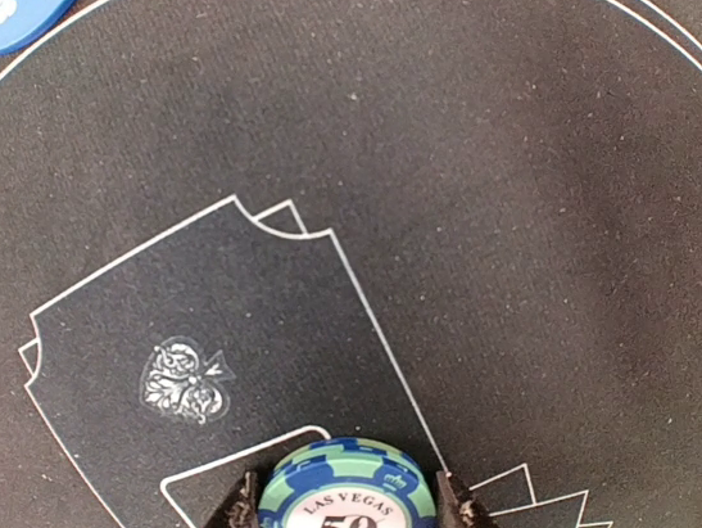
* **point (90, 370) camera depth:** 0.08 m
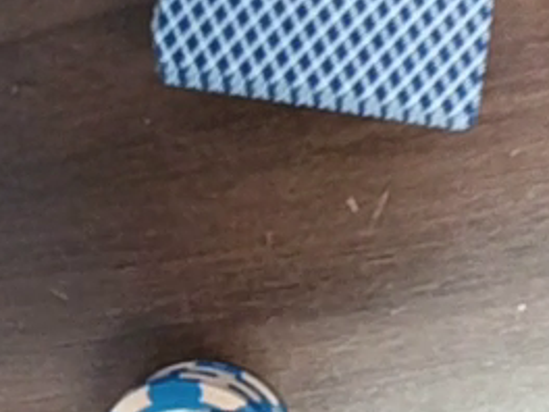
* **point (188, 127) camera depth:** 0.15 m
